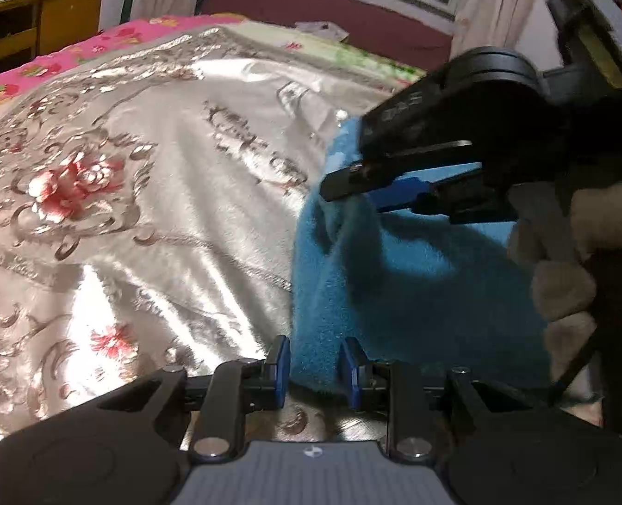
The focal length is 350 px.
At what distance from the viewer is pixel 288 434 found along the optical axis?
0.140 m

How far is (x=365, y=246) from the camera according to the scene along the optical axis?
0.182 metres

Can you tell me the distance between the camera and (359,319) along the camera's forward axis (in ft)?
0.529

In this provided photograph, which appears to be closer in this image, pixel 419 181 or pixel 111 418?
pixel 111 418

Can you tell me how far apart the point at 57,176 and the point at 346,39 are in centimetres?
174.2

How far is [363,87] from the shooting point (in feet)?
1.963

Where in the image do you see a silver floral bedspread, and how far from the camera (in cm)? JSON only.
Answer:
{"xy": [125, 203], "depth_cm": 21.8}

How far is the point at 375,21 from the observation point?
5.630 feet

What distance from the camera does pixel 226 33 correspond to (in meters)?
0.772

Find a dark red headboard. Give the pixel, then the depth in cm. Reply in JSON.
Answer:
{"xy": [333, 9], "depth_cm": 169.9}

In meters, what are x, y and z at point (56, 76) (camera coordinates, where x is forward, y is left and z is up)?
(0.371, 0.391, 0.275)

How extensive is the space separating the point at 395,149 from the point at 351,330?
0.085m

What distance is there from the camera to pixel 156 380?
0.087 meters

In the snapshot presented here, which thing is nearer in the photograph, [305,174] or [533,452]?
[533,452]

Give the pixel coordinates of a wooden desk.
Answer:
[9,31]

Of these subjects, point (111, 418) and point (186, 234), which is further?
point (186, 234)

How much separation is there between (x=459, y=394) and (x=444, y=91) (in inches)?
3.86

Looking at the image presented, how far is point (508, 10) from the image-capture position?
1.469m

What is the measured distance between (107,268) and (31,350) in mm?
67

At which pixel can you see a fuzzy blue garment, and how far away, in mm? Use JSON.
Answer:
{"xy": [402, 286], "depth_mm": 181}

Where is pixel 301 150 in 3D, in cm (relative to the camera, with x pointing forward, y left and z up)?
(34.3, 1.0, 10.4)
